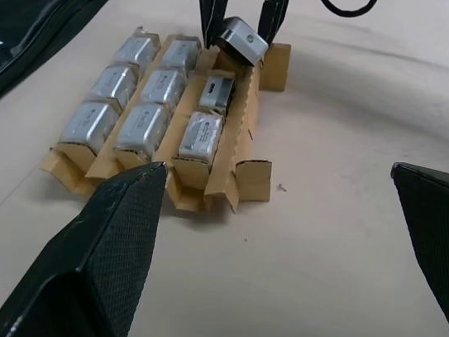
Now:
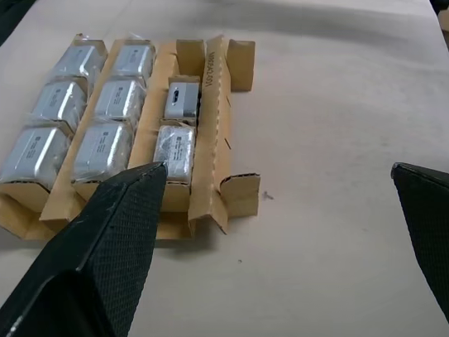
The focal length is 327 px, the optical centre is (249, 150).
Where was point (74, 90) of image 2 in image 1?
[127, 74]
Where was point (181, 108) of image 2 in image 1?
[214, 98]
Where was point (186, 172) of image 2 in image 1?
[208, 153]
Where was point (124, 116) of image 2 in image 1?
[164, 100]
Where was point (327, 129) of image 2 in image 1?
[350, 134]
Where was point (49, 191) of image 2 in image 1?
[96, 155]
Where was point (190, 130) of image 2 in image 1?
[218, 118]
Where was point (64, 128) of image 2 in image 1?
[114, 105]
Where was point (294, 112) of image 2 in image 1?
[322, 115]
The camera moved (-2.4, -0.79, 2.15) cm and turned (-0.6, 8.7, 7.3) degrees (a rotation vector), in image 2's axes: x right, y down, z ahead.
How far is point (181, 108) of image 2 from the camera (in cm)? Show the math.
Match in image 1: (214, 98)
Lens distortion: small
With the camera's turn undone = (214, 98) rotated by (0.6, -8.7, -7.3) degrees = (156, 101)
Parallax in x = 156 - 181 = -25 px
Pixels from centre = 156 - 249 = -93 px
Depth = (focal length * move right - pixels from centre * move ahead) / parallax = (327 * (-2.4) - (-93) * 2.15) / (-25) = (-784.8 - (-199.95)) / (-25) = -584.85 / (-25) = 23.4 cm
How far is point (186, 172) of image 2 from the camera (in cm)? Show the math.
Match in image 1: (208, 153)
Lens distortion: small
With the camera's turn undone = (208, 153) rotated by (0.6, -8.7, -7.3) degrees = (157, 158)
Parallax in x = 157 - 186 = -29 px
Pixels from centre = 157 - 249 = -92 px
Depth = (focal length * move right - pixels from centre * move ahead) / parallax = (327 * (-2.4) - (-92) * 2.15) / (-29) = (-784.8 - (-197.8)) / (-29) = -587 / (-29) = 20.2 cm
